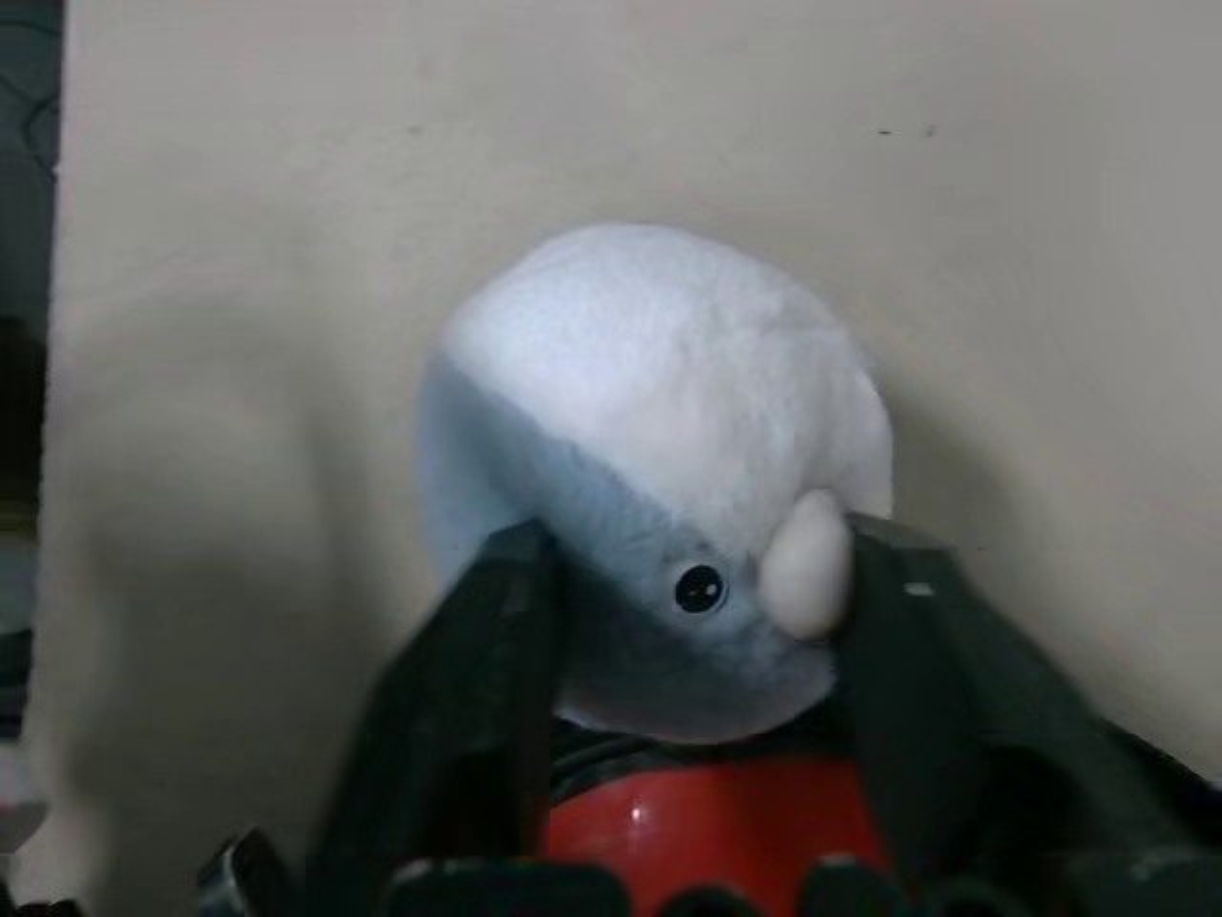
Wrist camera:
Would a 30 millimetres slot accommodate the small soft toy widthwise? no
